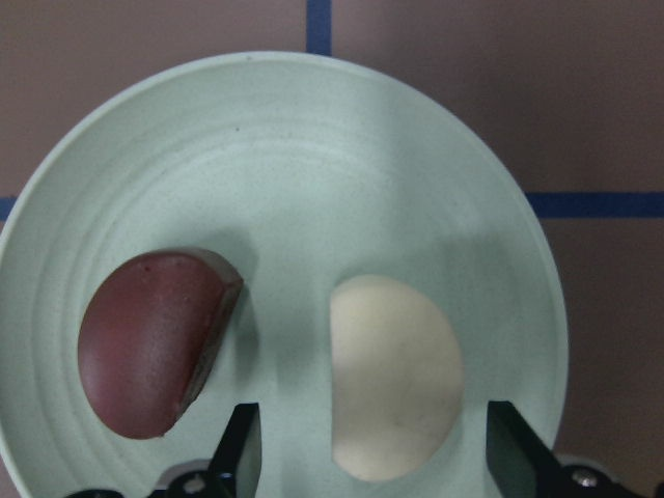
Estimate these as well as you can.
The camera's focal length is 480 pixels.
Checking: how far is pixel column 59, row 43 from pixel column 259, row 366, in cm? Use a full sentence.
Going straight from pixel column 59, row 43 to pixel column 259, row 366 covers 15.1 cm.
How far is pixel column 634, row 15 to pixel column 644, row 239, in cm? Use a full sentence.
The real-world distance between pixel column 634, row 15 and pixel column 644, row 239 is approximately 8.5 cm.
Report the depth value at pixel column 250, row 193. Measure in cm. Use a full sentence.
The camera's distance to pixel column 250, row 193 comes out to 18.2 cm.
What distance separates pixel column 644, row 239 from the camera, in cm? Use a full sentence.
By my estimate, pixel column 644, row 239 is 18.0 cm from the camera.
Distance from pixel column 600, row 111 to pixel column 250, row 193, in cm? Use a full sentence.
From pixel column 250, row 193 to pixel column 600, row 111 it is 13.6 cm.
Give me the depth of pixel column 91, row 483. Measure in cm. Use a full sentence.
Looking through the camera, pixel column 91, row 483 is about 17.6 cm away.
